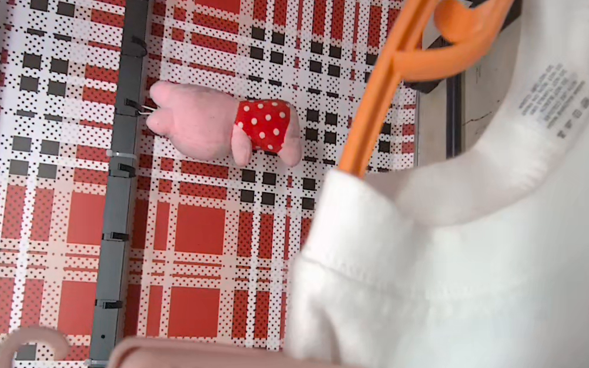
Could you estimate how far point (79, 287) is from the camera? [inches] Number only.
20.6

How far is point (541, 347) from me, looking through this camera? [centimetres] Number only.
9.1

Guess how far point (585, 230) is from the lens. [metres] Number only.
0.097

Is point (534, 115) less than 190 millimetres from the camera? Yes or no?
Yes.

